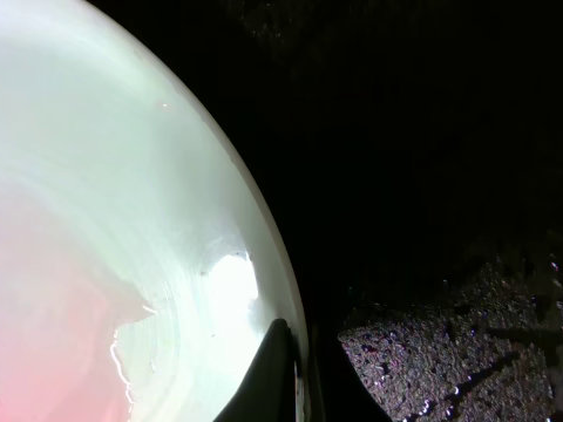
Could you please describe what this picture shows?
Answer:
A close-up view shows dark gripper tips at the rim of a pale, glossy dish with a pinkish area inside, set against a dark, partly speckled surface.
Estimate how far from the lens the surface at <196, 382> is. [mm] Roughly is fine.
Answer:
Approximately 119 mm.
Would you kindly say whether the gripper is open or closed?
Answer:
The gripper appears to be closed, with its dark tips close together at the dish's rim.
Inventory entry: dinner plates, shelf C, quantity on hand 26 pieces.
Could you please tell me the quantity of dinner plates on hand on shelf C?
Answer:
The quantity on hand is 26 pieces.
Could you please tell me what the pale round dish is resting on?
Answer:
The pale dish is resting on a dark, speckled surface.
The surface at <230, 156> closer than the surface at <181, 385>?
Answer:
Yes.
